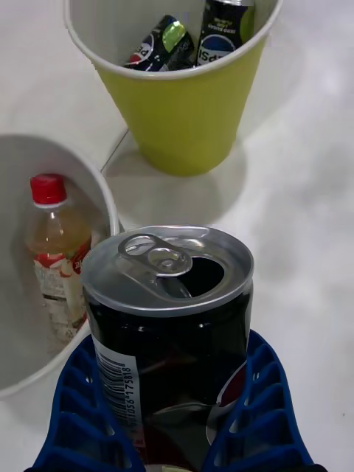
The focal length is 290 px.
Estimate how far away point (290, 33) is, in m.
0.514
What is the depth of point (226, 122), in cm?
33.8
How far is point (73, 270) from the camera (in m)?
0.294
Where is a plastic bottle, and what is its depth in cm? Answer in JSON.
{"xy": [58, 240], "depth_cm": 28.5}
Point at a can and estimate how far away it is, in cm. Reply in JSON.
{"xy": [223, 28], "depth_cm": 30.6}
